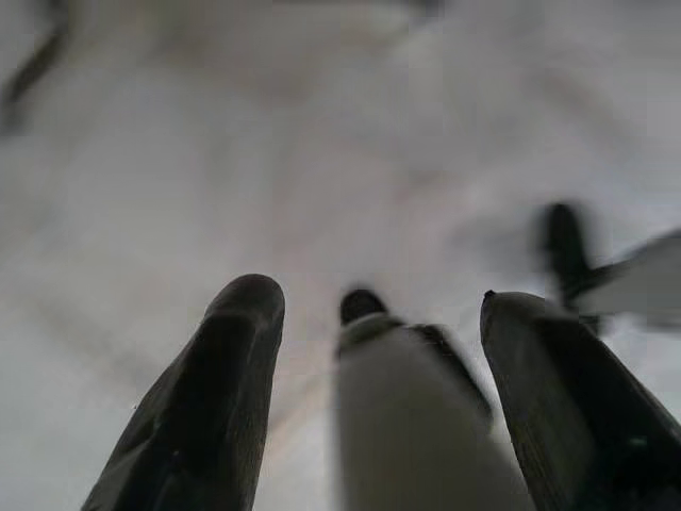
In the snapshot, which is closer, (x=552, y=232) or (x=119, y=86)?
(x=552, y=232)

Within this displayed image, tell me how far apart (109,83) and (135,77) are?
46mm

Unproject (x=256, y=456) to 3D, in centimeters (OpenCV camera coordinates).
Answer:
(-1.6, 3.7, 7.8)

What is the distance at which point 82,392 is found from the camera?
643 mm

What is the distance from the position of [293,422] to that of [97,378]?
30.2cm

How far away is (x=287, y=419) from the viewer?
622mm

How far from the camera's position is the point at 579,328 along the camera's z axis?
0.074 meters

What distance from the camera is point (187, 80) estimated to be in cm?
72.6

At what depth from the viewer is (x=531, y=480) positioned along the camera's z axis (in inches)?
3.03

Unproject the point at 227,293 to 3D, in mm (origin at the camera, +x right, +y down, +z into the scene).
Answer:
(-24, 8, 89)

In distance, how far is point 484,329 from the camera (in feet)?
0.345

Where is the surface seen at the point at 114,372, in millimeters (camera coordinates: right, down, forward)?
(-341, 175, 634)

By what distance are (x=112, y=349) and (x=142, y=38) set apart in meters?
0.512

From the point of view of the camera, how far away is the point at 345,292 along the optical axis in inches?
23.89

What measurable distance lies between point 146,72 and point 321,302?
0.502 meters

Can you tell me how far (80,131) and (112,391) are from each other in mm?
428

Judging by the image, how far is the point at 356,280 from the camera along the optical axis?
0.606 m

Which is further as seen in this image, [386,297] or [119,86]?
[119,86]

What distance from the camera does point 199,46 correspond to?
0.728 meters

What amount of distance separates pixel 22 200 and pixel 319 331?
531 millimetres
